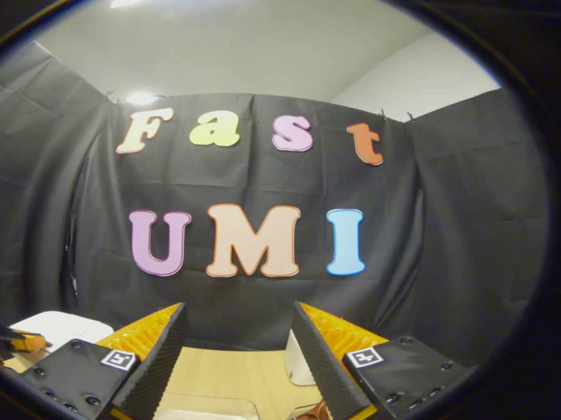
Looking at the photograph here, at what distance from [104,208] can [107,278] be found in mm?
328

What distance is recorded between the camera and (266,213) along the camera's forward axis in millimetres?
849

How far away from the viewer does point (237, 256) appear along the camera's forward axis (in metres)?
0.775

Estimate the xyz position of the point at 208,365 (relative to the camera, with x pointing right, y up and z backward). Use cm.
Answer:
(-20.7, -58.4, -47.1)

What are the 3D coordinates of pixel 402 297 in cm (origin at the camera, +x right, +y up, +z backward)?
(62.5, -45.5, -79.9)

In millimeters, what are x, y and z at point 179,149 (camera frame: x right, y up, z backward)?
(-452, 328, -840)

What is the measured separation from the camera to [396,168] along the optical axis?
3.549ft

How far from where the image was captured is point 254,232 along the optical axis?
2.672 feet

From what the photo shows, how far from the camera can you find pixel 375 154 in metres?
1.098

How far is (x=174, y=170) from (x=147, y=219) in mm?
267

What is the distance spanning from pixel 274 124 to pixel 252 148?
240 mm

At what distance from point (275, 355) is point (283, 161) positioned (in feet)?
3.096

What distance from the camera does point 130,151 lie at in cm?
74.2

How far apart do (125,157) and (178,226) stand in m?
0.462

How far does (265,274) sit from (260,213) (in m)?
0.280

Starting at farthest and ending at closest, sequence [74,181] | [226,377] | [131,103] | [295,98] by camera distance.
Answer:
[295,98] > [131,103] > [74,181] > [226,377]

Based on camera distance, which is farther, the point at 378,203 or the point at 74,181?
the point at 378,203

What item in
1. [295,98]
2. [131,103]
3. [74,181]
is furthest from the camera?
[295,98]

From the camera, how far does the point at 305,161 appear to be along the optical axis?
986mm

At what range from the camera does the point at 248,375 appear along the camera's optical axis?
443mm

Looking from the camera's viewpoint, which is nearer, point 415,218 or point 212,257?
point 212,257

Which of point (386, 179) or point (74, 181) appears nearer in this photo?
point (74, 181)

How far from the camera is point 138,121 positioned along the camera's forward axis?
78.3 centimetres
